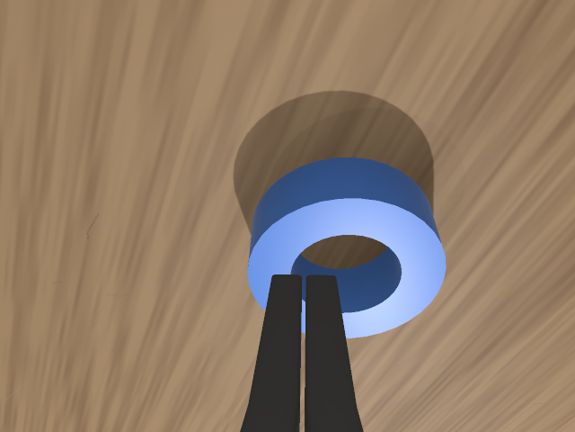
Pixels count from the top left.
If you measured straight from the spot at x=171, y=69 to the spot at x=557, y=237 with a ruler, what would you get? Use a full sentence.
As the crow flies, the spot at x=171, y=69 to the spot at x=557, y=237 is 0.127m.
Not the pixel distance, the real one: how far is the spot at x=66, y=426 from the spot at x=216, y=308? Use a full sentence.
The spot at x=66, y=426 and the spot at x=216, y=308 are 0.111m apart.
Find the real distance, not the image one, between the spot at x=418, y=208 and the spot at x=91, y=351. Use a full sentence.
Taking depth into account, the spot at x=418, y=208 and the spot at x=91, y=351 are 0.141m apart.
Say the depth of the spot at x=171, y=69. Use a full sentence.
The estimated depth of the spot at x=171, y=69 from the camera is 0.139m.
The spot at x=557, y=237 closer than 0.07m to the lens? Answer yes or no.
no
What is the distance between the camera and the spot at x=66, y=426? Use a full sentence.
The spot at x=66, y=426 lies at roughly 0.249m from the camera.
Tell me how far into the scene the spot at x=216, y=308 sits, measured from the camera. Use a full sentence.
The range from the camera to the spot at x=216, y=308 is 0.196m.
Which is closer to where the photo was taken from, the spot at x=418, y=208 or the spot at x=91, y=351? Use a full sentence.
In the comparison between the spot at x=418, y=208 and the spot at x=91, y=351, the closer to the camera is the spot at x=418, y=208.
